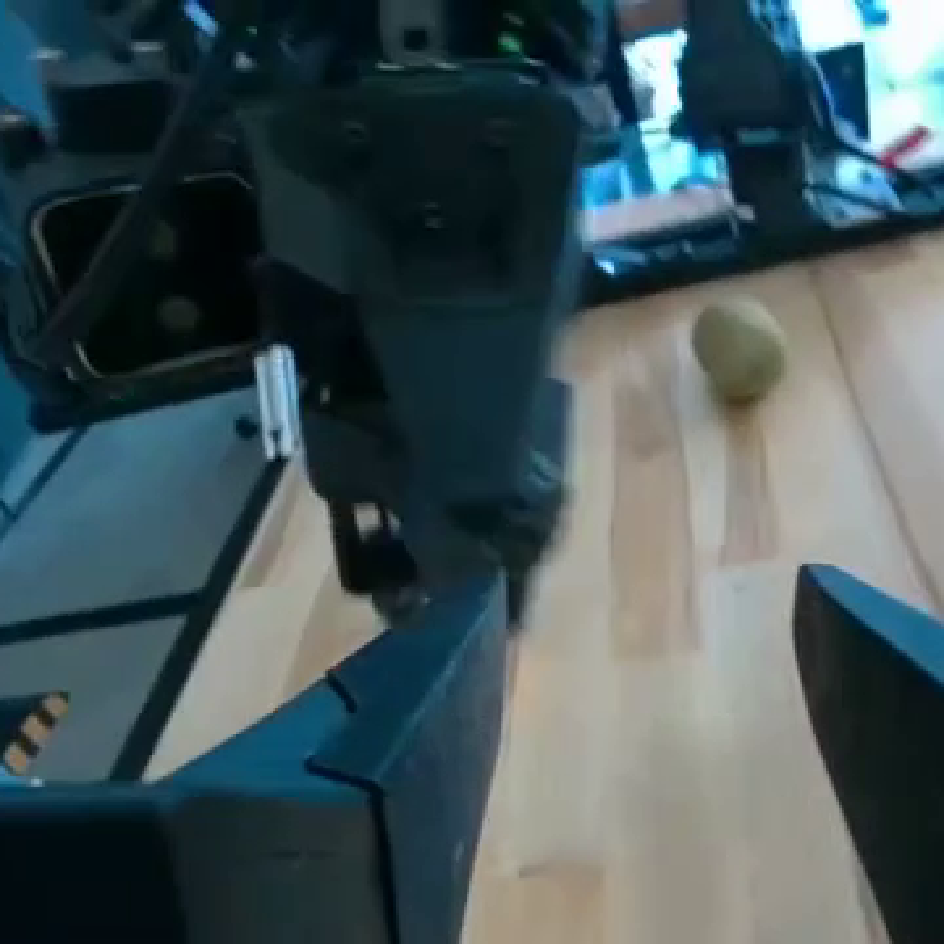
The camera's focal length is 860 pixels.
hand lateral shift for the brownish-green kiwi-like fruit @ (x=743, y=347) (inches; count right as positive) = 3.1
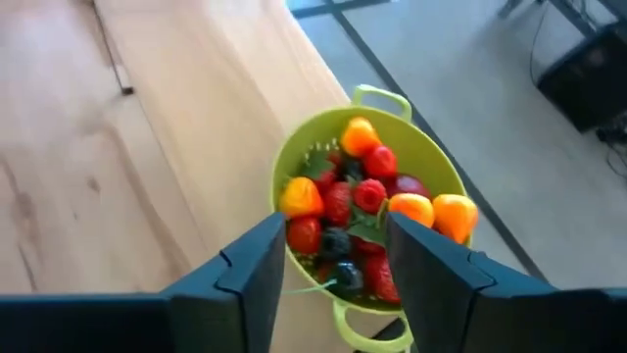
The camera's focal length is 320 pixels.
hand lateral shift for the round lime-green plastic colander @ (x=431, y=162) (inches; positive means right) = 3.5
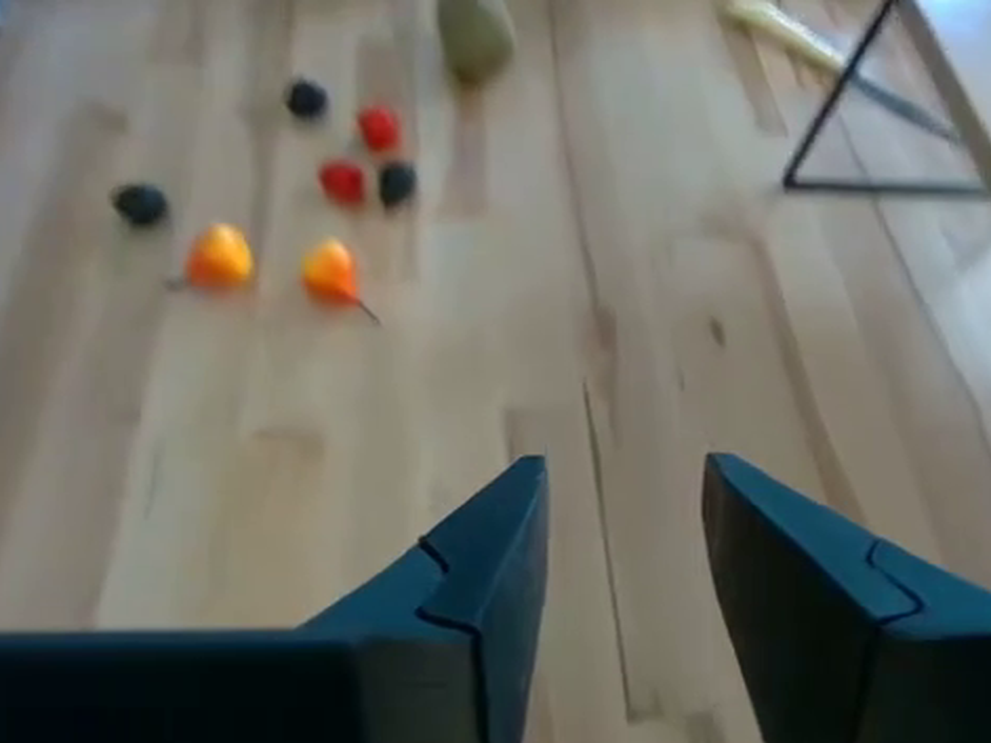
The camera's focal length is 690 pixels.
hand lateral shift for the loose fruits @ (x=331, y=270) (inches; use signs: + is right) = -5.4
